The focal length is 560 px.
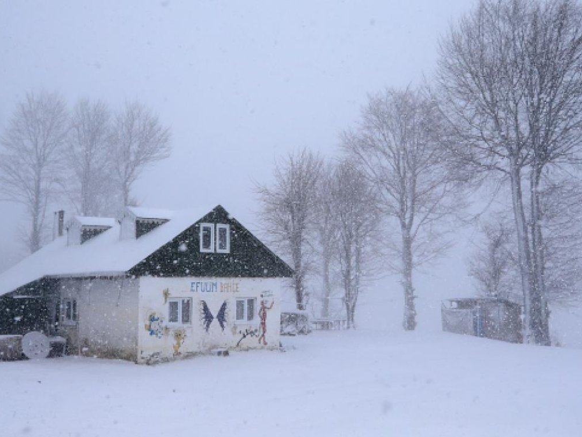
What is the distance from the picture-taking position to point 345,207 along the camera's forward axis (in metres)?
38.5

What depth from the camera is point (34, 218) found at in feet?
128

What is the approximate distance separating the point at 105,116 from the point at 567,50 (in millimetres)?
31945

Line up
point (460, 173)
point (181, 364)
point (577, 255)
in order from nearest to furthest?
point (181, 364), point (460, 173), point (577, 255)

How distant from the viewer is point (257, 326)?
24516 millimetres

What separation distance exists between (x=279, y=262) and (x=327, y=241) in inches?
670

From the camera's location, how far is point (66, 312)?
2604 cm

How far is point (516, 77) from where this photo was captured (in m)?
22.4

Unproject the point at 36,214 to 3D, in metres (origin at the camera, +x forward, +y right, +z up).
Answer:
(38.88, -17.95, 0.27)

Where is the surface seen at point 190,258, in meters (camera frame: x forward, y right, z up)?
(22.77, -4.14, -1.63)

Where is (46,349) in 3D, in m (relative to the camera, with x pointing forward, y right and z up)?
(23.96, -10.65, -5.71)

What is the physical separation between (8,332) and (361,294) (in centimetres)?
3140

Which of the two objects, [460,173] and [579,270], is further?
[579,270]

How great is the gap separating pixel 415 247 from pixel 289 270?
45.3ft

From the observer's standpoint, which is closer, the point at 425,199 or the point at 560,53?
the point at 560,53

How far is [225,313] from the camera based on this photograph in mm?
23669

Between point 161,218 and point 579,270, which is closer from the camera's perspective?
point 161,218

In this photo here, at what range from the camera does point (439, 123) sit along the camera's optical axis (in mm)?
24982

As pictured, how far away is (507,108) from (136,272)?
16.0 meters

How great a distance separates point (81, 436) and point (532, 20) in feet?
69.2

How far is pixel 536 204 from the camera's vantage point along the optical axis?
87.6ft

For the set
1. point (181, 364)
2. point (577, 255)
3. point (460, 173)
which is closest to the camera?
point (181, 364)

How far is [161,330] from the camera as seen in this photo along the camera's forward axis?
21.5 meters
